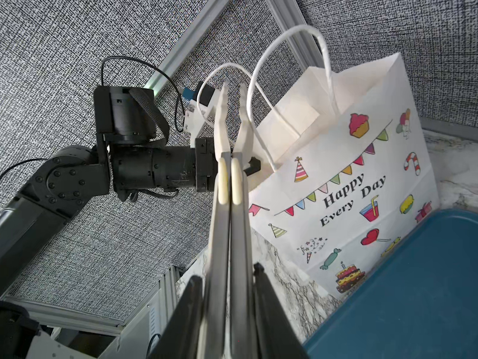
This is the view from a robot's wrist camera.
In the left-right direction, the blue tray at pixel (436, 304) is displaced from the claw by 0.276 m to the right.
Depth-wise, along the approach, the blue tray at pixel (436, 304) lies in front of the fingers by 0.104 m.
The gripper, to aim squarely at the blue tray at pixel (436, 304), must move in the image down.
